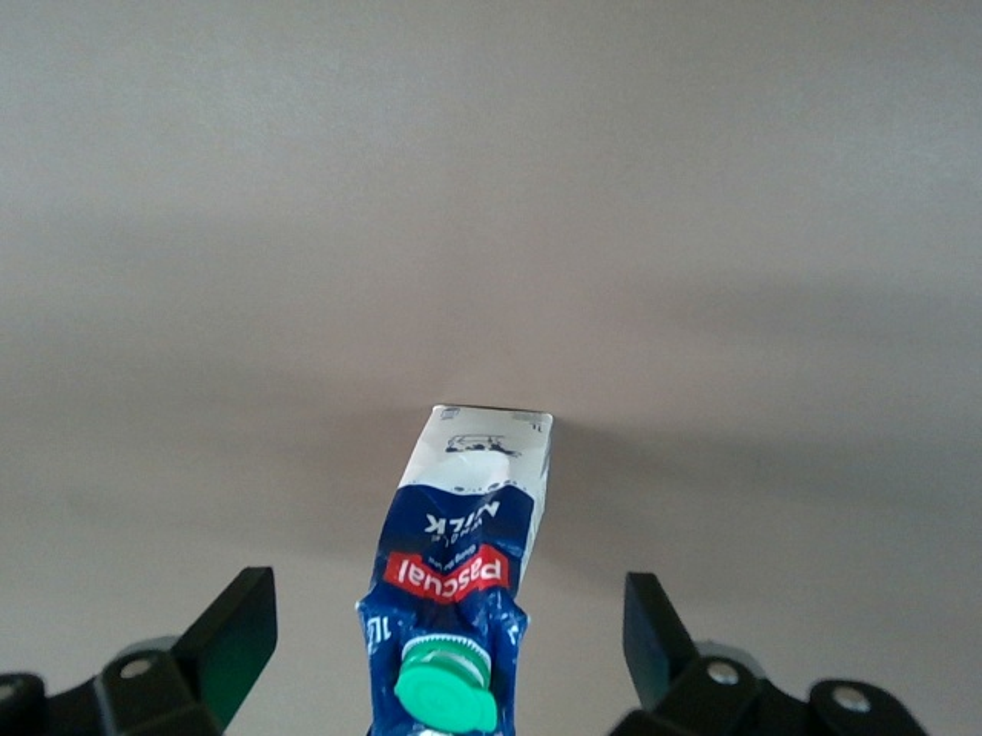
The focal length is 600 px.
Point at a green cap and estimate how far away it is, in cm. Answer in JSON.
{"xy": [445, 673], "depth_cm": 19.0}
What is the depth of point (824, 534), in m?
0.368
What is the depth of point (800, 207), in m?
0.313
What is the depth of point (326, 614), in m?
0.438
